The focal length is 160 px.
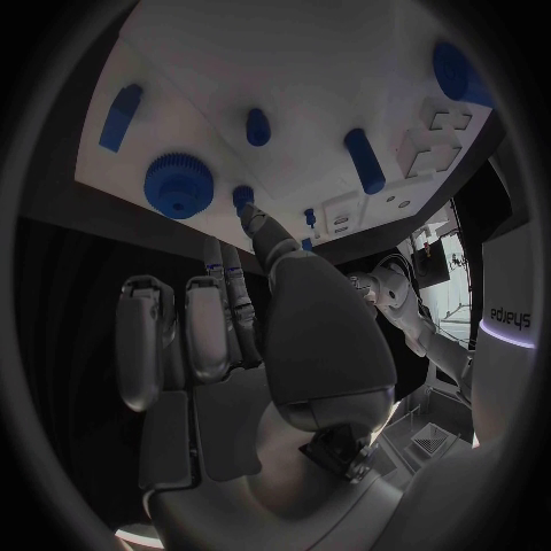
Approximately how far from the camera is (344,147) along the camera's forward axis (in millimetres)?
95

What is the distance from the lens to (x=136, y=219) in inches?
5.40

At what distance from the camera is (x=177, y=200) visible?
0.10 m

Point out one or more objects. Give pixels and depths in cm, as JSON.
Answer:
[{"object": "gear", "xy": [178, 185], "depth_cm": 9.7}]

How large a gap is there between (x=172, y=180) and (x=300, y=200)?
141mm

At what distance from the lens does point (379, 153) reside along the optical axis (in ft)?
0.37

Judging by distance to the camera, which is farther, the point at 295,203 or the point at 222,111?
the point at 295,203

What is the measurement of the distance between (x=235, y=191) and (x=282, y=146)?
6.5cm

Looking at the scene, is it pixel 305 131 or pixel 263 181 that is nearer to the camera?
pixel 305 131

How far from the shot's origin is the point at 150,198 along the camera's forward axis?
0.10 meters

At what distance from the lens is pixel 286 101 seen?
6.3 centimetres

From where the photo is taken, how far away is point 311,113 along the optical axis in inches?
2.78

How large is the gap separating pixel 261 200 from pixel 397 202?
0.724 ft

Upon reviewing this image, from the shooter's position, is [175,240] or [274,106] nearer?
[274,106]

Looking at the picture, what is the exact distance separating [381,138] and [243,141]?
12.1 centimetres

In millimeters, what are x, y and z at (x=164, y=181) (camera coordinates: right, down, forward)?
(-81, -57, 93)

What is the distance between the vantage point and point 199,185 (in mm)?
109

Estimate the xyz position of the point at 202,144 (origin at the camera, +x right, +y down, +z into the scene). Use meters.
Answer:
(-0.049, -0.074, 0.088)
